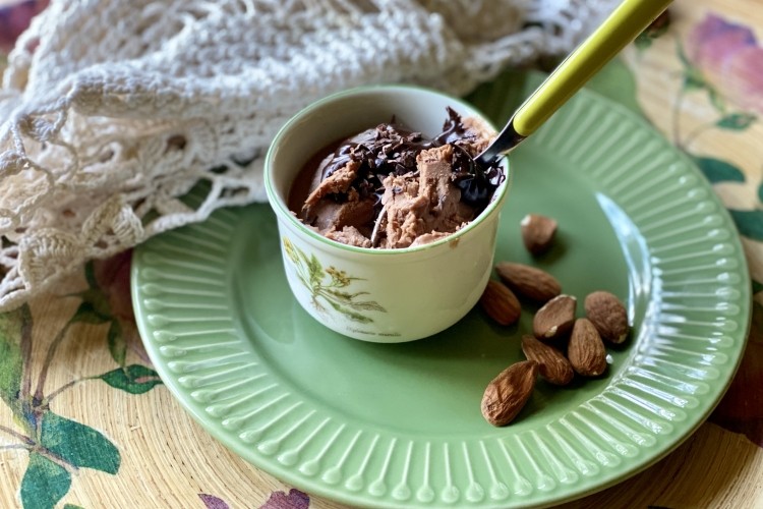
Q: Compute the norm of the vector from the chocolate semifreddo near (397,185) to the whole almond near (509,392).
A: 2.9 inches.
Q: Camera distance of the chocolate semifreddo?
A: 14.4 inches.
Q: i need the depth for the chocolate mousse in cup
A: 14.3 inches.
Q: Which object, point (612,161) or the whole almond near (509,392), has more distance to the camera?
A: Point (612,161).
